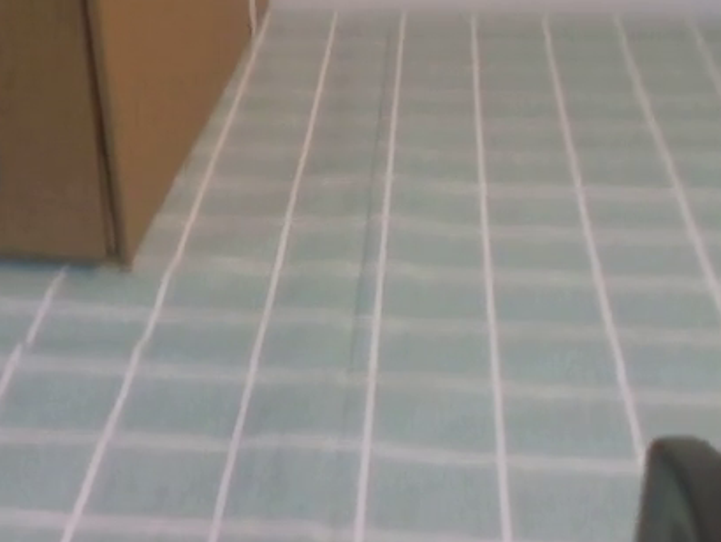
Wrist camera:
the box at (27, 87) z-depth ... 0.436m
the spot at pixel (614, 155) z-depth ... 0.580m
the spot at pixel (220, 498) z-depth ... 0.355m
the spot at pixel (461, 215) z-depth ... 0.523m
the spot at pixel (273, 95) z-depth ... 0.642m
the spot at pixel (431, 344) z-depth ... 0.432m
